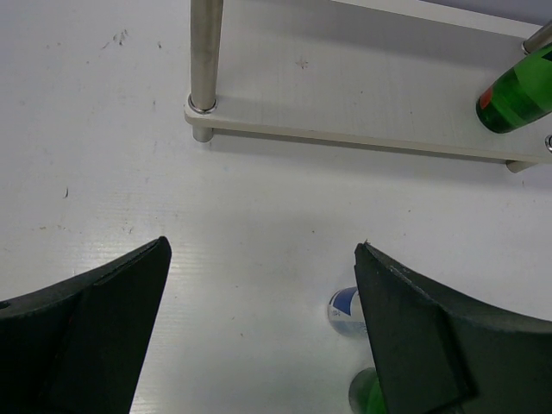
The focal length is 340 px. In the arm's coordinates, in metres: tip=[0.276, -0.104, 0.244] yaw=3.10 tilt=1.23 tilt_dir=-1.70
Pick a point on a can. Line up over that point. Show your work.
Can: pixel (346, 316)
Spot straight below the gripper: (219, 294)
Error right in the picture ≈ 0.121 m
Error up in the picture ≈ -0.023 m
Picture right, in the arm's axes = (cos(yaw), sin(yaw)) = (cos(3.10), sin(3.10)) = (-0.999, 0.042)
Picture up, in the arm's axes = (-sin(yaw), cos(yaw)) = (-0.042, -0.999)
Move = error right × picture right + error up × picture up = 0.121 × (-0.999, 0.042) + (-0.023) × (-0.042, -0.999) = (-0.120, 0.028) m
Target = tip + move = (0.276, -0.104) + (-0.120, 0.028) = (0.156, -0.076) m
Length of the move = √((-0.120)² + 0.028²) = 0.123 m
Lined up to begin with (within 0.02 m)? 0.123 ≥ 0.02, so no
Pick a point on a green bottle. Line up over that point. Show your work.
Green bottle: pixel (518, 99)
Spot straight below the gripper: (219, 294)
Error right in the picture ≈ 0.312 m
Error up in the picture ≈ 0.212 m
Picture right, in the arm's axes = (cos(yaw), sin(yaw)) = (cos(3.10), sin(3.10)) = (-0.999, 0.042)
Picture up, in the arm's axes = (-sin(yaw), cos(yaw)) = (-0.042, -0.999)
Move = error right × picture right + error up × picture up = 0.312 × (-0.999, 0.042) + 0.212 × (-0.042, -0.999) = (-0.321, -0.199) m
Target = tip + move = (0.276, -0.104) + (-0.321, -0.199) = (-0.045, -0.303) m
Length of the move = √((-0.321)² + (-0.199)²) = 0.378 m
Lined up to begin with (within 0.02 m)? 0.378 ≥ 0.02, so no
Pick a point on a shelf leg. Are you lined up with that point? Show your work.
Shelf leg: pixel (205, 12)
Spot straight below the gripper: (219, 294)
Error right in the picture ≈ -0.036 m
Error up in the picture ≈ 0.180 m
Picture right, in the arm's axes = (cos(yaw), sin(yaw)) = (cos(3.10), sin(3.10)) = (-0.999, 0.042)
Picture up, in the arm's axes = (-sin(yaw), cos(yaw)) = (-0.042, -0.999)
Move = error right × picture right + error up × picture up = -0.036 × (-0.999, 0.042) + 0.180 × (-0.042, -0.999) = (0.028, -0.181) m
Target = tip + move = (0.276, -0.104) + (0.028, -0.181) = (0.304, -0.285) m
Length of the move = √(0.028² + (-0.181)²) = 0.183 m
Lined up (within 0.02 m)? 0.183 ≥ 0.02, so no
